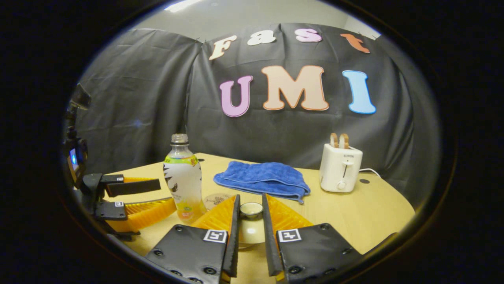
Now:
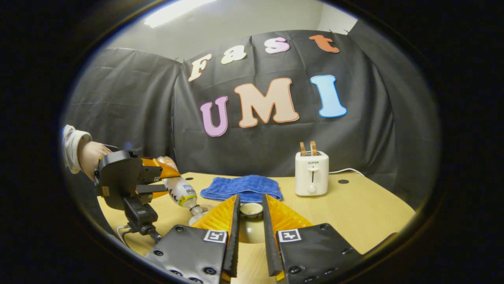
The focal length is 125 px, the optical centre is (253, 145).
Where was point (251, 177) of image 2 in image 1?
[274, 164]
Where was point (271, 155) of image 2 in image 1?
[293, 144]
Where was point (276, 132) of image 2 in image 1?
[302, 119]
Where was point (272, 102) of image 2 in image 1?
[302, 87]
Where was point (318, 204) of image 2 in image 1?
[344, 202]
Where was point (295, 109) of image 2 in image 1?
[326, 99]
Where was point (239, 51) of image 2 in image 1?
[268, 35]
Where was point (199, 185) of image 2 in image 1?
[211, 169]
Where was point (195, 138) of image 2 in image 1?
[210, 116]
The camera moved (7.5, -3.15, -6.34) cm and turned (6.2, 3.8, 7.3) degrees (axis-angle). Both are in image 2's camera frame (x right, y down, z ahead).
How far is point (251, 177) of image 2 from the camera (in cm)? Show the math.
Same point in image 1: (274, 164)
Lens distortion: too large to triangulate
Depth by eye ≈ 55.1 cm
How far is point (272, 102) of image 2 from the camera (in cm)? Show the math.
Same point in image 1: (302, 87)
Lens distortion: too large to triangulate
Depth by eye ≈ 73.9 cm
